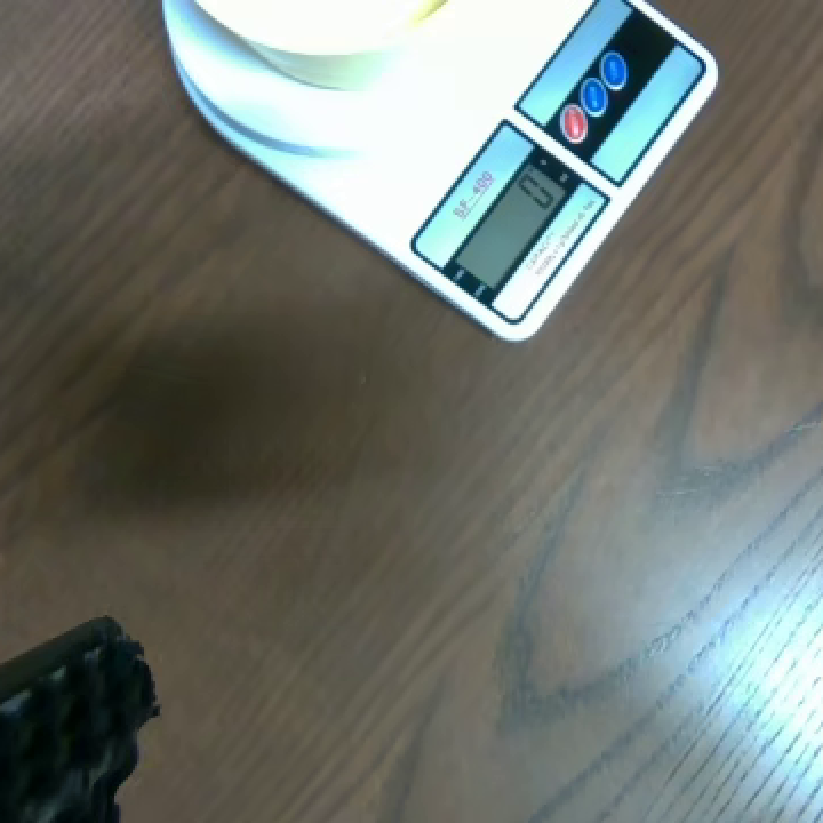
hand-cam up/down offset from the gripper axis to the scale at 478,161: Up 30 mm
TCP approach offset of the scale at 478,161: 247 mm
the scale at 478,161 lateral displacement from the gripper axis: Left 8 mm
